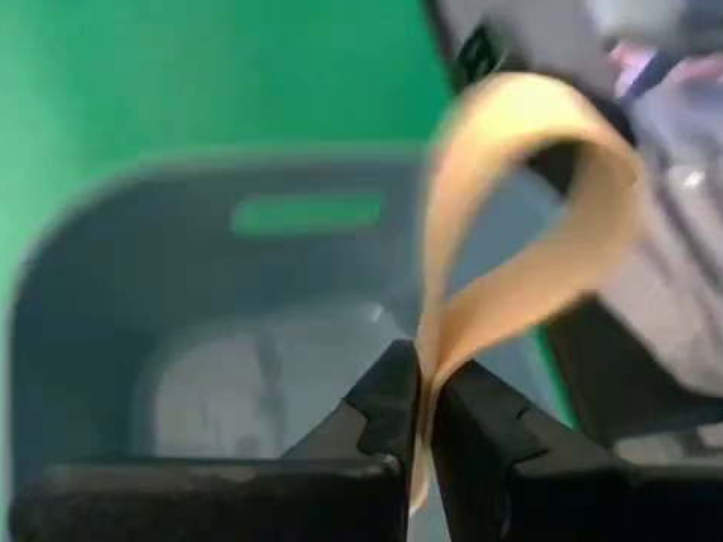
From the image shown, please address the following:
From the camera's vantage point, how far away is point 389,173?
0.584 feet

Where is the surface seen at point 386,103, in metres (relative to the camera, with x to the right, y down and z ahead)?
(0.018, -0.122, 0.354)

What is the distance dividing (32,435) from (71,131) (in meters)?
0.190

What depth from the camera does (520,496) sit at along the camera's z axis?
0.158 feet

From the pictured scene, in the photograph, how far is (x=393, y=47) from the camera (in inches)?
15.07

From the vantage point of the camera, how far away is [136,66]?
11.32 inches

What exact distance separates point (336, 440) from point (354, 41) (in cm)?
36.4

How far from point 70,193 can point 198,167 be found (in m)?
0.140

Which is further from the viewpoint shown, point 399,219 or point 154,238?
point 399,219

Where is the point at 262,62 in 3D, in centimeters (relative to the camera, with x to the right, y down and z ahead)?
(-6.6, -13.9, 32.6)

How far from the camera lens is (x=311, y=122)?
321 millimetres

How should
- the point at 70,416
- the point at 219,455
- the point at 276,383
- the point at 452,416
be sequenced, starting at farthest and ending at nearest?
the point at 276,383
the point at 219,455
the point at 70,416
the point at 452,416

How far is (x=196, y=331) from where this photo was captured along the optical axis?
23.1 cm

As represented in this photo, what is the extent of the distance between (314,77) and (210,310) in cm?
19.3

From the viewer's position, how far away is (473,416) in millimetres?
67

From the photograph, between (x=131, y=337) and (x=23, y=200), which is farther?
(x=23, y=200)

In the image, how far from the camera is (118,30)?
0.960ft

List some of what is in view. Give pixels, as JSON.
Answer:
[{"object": "tan rubber band", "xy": [520, 196]}]
